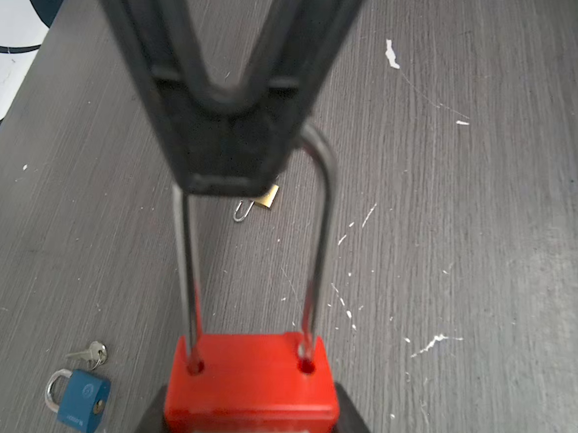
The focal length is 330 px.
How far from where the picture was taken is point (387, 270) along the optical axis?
24.8cm

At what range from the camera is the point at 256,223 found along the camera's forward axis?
28.8cm

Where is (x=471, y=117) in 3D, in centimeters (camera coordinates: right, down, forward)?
(13.7, -7.1, 27.6)

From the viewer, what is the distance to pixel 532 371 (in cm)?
21.0

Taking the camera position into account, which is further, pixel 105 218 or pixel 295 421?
pixel 105 218

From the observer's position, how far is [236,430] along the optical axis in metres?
0.075

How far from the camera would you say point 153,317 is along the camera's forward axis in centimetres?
27.9

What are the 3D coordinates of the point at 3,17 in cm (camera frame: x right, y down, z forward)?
(-47.9, -31.3, 49.9)

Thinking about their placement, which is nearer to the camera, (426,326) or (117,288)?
(426,326)

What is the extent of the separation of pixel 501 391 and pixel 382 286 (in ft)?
0.271

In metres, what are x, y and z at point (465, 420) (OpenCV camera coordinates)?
(0.100, 0.111, 0.208)

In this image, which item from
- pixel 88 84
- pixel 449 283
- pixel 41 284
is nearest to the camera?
pixel 449 283

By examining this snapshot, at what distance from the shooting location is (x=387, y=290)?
24.3 centimetres

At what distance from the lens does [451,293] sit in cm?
23.4

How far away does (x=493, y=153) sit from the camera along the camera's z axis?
0.262 m

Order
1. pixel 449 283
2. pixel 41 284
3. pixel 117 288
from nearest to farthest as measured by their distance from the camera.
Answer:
pixel 449 283, pixel 117 288, pixel 41 284

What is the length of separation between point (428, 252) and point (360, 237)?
1.82 inches

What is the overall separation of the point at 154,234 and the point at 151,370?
115 millimetres

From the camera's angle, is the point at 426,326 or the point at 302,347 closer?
the point at 302,347

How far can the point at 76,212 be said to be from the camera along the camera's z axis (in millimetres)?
351

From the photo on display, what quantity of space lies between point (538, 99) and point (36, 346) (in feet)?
1.551

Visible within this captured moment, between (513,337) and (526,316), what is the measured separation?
0.014 meters

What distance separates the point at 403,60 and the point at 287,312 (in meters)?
0.230
